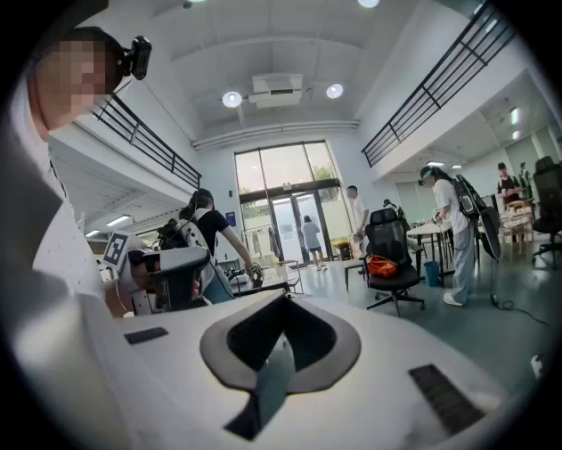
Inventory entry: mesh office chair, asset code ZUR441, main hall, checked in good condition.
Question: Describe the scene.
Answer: A wide fisheye view shows a bright, high-ceilinged indoor workspace with railed upper levels on both sides and tall glass doors at the back. Several people are standing around the room, some wearing backpack-like gear and working at tables. A pale gripper device with a dark-rimmed opening fills the foreground.

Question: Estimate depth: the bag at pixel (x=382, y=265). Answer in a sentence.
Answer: Looking through the camera, the bag at pixel (x=382, y=265) is about 1.23 metres away.

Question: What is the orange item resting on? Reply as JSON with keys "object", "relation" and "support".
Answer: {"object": "orange item", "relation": "on", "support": "black office chair"}

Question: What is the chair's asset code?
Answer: ZUR441

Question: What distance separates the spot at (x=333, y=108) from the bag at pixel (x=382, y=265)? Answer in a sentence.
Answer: The spot at (x=333, y=108) and the bag at pixel (x=382, y=265) sit about 6.38 metres from each other.

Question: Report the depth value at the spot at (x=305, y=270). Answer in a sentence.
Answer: The photo places the spot at (x=305, y=270) at a depth of 3.85 metres.

